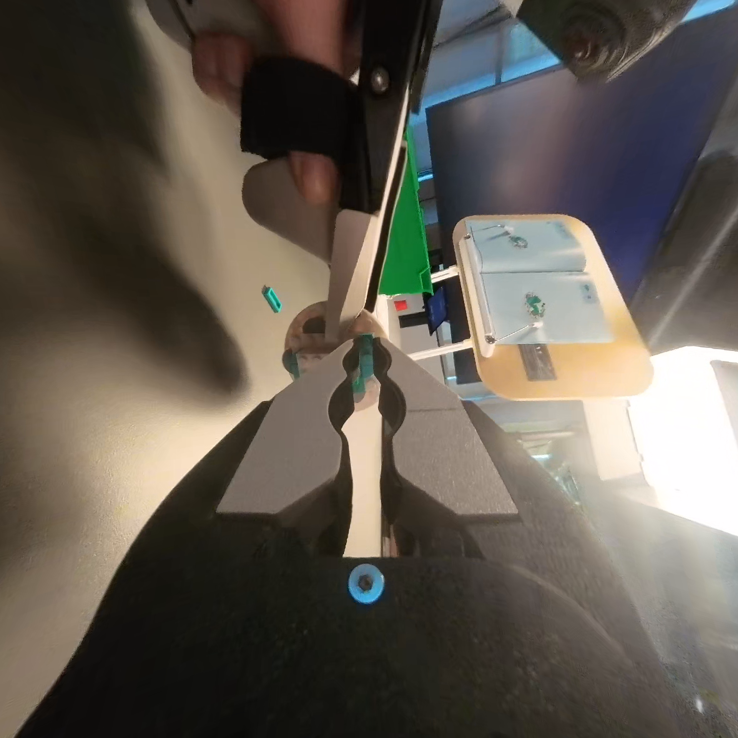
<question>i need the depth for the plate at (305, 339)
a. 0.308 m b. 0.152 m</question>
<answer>b. 0.152 m</answer>
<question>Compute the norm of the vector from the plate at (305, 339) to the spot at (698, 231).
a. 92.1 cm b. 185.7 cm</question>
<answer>b. 185.7 cm</answer>
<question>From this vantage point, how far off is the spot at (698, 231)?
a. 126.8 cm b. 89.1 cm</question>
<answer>a. 126.8 cm</answer>
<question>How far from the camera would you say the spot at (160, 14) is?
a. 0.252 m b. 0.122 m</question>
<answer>b. 0.122 m</answer>
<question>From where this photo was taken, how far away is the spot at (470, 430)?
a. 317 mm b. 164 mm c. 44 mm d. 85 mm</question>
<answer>d. 85 mm</answer>
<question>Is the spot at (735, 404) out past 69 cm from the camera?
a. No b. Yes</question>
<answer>a. No</answer>
